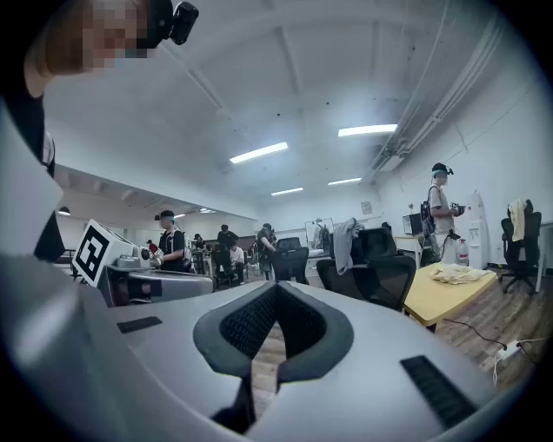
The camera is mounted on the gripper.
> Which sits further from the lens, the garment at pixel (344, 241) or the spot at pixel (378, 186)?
The spot at pixel (378, 186)
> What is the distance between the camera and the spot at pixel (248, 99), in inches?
76.1 inches
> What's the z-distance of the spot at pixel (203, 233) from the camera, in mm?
4735 millimeters
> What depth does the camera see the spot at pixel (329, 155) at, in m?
3.790 meters
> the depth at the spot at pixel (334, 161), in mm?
4119 millimeters
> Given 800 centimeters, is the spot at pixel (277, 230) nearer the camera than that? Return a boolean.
True
